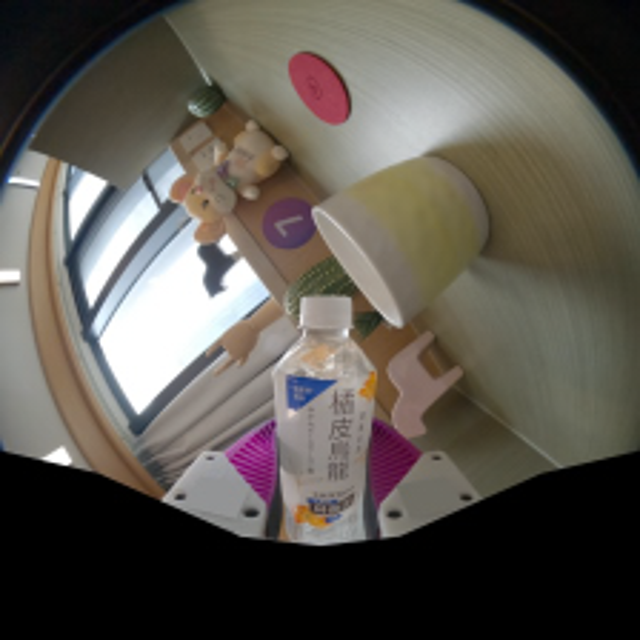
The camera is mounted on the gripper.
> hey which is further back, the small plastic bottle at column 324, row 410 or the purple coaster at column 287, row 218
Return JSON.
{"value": "purple coaster"}
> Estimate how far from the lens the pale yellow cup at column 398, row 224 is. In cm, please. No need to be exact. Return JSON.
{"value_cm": 11}
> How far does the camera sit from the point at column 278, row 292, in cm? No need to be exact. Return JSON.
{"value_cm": 52}
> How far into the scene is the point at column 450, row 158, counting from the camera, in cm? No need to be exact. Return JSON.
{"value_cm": 11}
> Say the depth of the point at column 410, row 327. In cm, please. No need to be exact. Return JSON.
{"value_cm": 52}
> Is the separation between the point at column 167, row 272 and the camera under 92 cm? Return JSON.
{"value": false}
